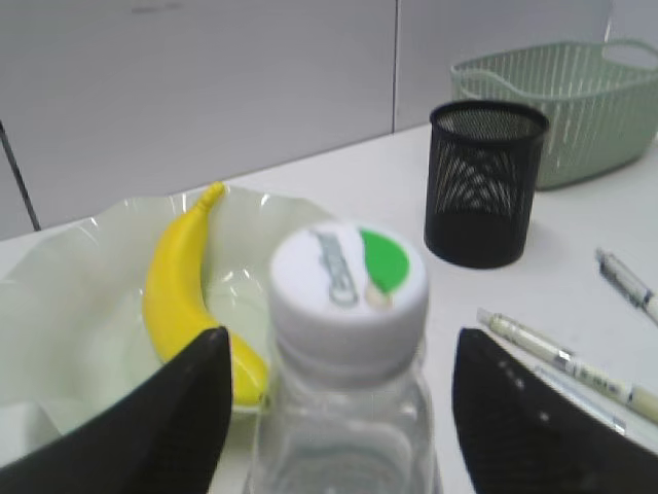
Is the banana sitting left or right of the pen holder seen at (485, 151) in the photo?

left

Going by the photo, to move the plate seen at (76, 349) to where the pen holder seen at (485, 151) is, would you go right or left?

right

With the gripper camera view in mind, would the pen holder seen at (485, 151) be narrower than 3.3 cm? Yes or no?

no

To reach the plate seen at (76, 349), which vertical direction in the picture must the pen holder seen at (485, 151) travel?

down

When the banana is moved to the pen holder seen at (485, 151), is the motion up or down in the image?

up

